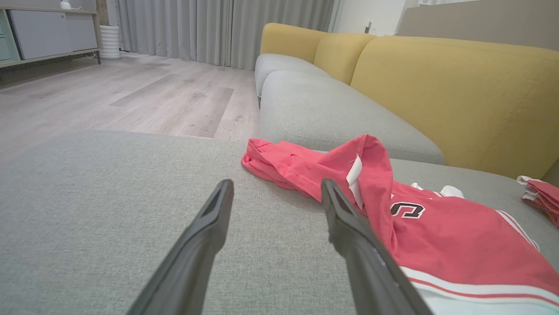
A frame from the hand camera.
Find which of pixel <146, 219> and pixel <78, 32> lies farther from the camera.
Pixel <78, 32>
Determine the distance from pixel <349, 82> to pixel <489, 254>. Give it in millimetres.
1631 mm
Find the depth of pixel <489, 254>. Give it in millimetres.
203 mm
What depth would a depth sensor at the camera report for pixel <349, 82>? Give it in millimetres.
1665 mm
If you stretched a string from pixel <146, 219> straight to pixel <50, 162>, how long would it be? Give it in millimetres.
200 mm
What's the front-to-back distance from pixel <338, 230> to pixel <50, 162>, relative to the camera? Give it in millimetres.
207 mm
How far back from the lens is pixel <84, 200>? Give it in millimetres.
233 mm
